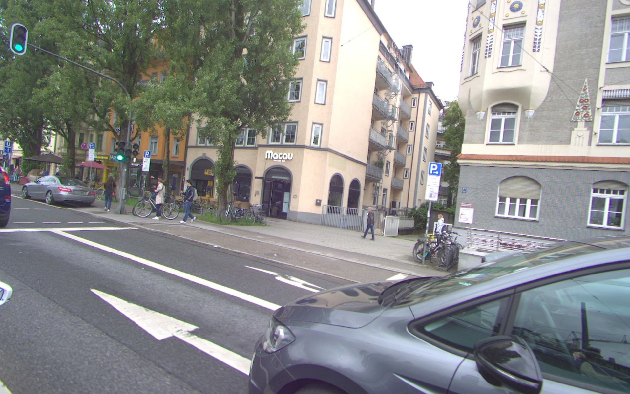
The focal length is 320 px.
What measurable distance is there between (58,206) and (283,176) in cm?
1312

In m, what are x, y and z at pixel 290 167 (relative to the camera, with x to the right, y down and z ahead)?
(-1.83, -2.61, 23.23)

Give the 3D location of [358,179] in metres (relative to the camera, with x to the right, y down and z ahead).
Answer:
(3.57, -2.15, 27.60)

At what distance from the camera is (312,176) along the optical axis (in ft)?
75.9

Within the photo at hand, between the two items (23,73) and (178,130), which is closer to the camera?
(178,130)

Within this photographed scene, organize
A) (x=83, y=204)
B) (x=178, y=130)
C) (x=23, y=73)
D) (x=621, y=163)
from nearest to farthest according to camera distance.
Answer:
(x=178, y=130), (x=621, y=163), (x=83, y=204), (x=23, y=73)

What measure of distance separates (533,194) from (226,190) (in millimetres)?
15861

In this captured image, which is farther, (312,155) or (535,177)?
(312,155)

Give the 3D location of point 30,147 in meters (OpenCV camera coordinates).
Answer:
(-27.61, -5.41, 31.27)

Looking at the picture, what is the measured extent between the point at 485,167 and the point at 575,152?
3879 mm

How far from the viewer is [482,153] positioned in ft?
58.2

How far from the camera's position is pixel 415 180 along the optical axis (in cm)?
4138

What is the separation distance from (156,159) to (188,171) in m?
4.53

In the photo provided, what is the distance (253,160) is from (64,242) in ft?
64.6

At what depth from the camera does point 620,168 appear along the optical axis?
14.8 metres

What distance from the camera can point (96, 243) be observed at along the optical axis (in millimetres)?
7619

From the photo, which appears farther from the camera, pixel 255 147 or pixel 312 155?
pixel 255 147

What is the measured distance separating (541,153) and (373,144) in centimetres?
1534

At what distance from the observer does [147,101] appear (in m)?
13.7

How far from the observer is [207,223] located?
49.2 feet

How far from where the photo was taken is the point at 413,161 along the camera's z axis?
4162 cm

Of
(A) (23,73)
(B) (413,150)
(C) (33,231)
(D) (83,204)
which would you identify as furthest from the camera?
(B) (413,150)

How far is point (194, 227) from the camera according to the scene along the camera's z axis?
12.8m
